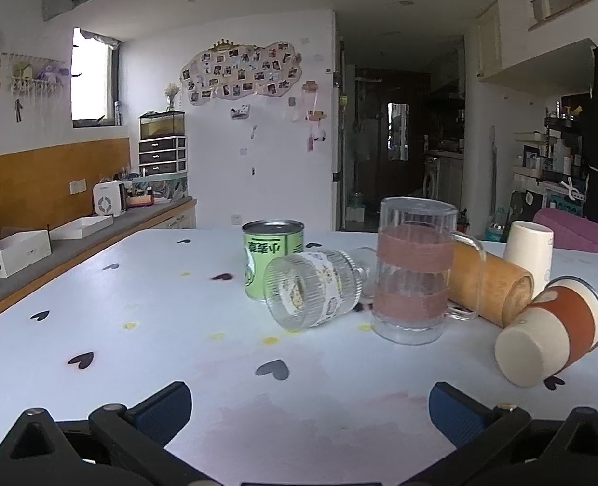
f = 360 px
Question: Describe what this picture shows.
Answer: A gripper faces a pale table holding a green can, clear glassware and several cups, with a room and a photo-covered wall display behind.

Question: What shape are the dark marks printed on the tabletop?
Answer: heart-shaped

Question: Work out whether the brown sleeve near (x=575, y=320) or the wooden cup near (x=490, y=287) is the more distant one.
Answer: The wooden cup.

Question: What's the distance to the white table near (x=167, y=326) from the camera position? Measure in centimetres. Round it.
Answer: About 35 cm.

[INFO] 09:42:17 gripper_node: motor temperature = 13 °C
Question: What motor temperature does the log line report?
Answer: 13 °C

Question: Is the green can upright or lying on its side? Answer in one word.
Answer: upright

